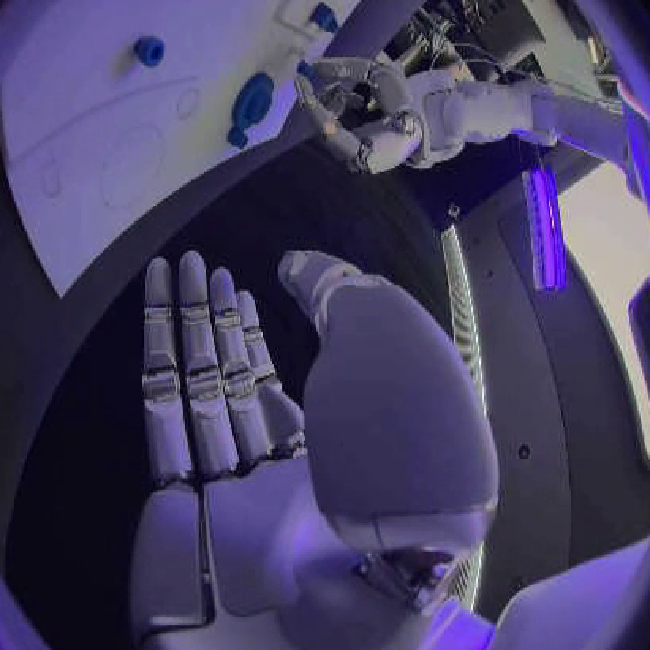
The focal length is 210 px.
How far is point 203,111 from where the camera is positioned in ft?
0.47

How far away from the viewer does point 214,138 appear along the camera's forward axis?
0.19 meters

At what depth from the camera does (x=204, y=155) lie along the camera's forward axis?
0.641ft

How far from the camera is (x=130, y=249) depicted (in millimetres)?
176

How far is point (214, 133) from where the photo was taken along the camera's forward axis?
0.18 meters

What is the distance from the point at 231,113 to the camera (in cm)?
18.2

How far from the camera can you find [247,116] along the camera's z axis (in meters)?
0.20

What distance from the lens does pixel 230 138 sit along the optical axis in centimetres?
21.1
